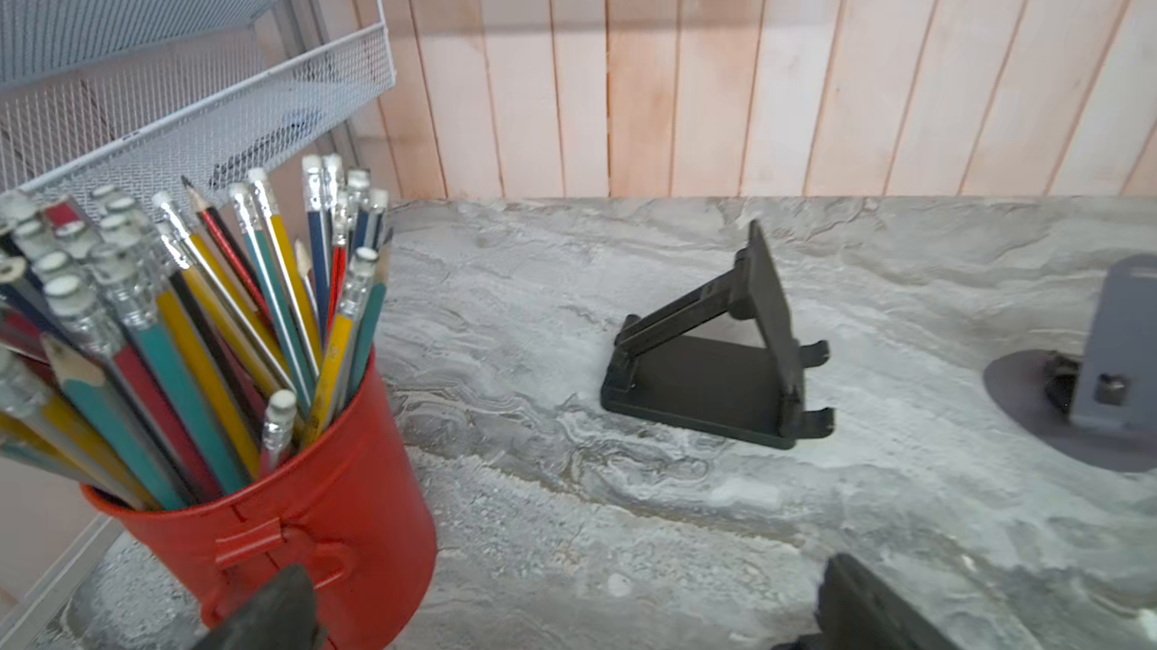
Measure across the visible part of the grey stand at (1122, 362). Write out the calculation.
True size: about 10.7 cm
Opposite edges: (1102, 467), (1143, 254)
Size in pixels = sqrt((1143 - 1102)^2 + (467 - 254)^2) = 217 px
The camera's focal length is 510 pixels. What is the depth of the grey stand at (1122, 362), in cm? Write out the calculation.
Depth = focal length * true size / size in pixels = 510 * 10.7 / 217 = 25.1 cm
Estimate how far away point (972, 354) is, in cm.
33.2
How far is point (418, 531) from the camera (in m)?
0.233
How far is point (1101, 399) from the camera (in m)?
0.250
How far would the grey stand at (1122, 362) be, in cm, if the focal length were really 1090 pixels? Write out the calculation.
Depth = focal length * true size / size in pixels = 1090 * 10.7 / 217 = 53.7 cm
